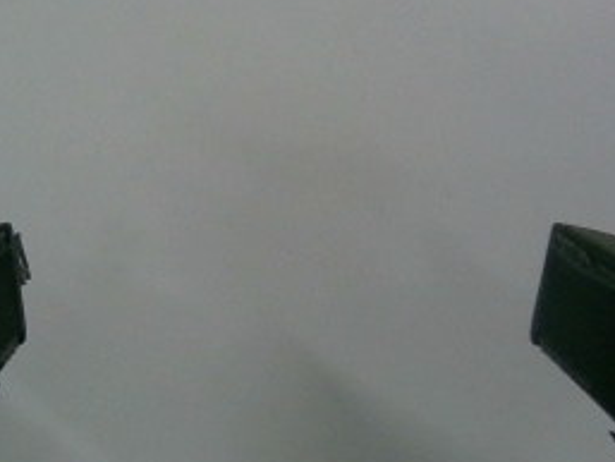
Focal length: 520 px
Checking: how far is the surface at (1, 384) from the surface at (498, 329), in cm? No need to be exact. 14
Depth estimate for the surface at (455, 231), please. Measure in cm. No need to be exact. 18
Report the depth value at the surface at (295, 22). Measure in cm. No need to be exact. 23
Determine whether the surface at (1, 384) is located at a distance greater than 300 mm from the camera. no
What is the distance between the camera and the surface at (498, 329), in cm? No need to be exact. 16
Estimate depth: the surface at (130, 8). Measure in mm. 223
